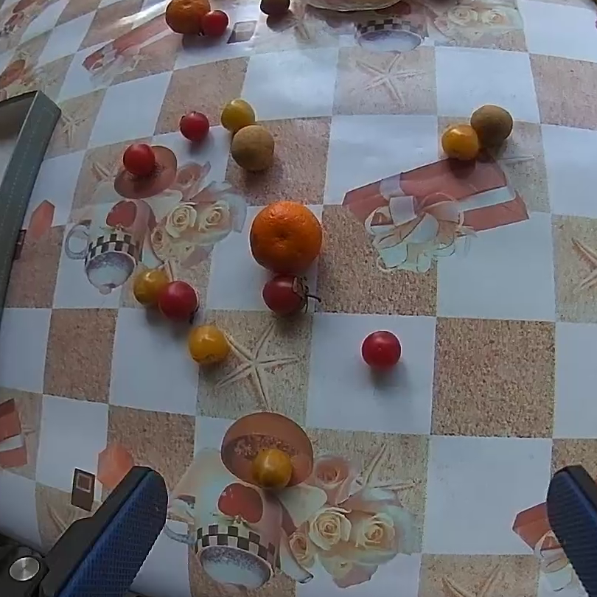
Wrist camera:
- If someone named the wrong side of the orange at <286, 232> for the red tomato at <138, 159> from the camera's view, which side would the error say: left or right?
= right
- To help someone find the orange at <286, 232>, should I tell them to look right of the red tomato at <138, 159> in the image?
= yes
